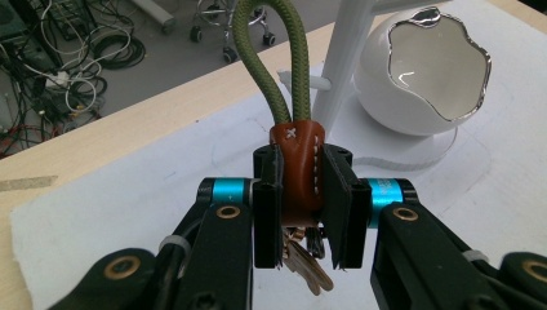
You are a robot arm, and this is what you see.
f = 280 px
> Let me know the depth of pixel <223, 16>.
The depth is 1391mm.
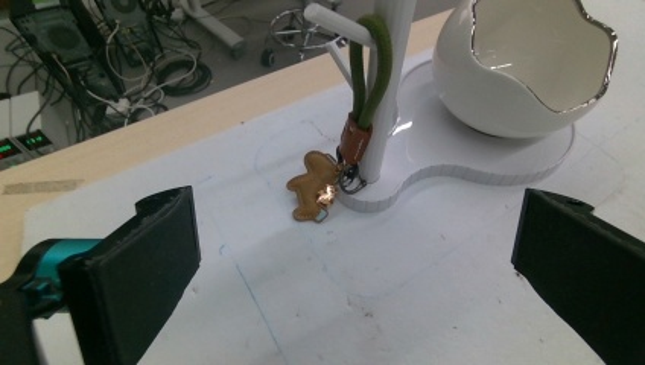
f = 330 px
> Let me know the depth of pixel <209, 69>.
The depth is 1385mm.
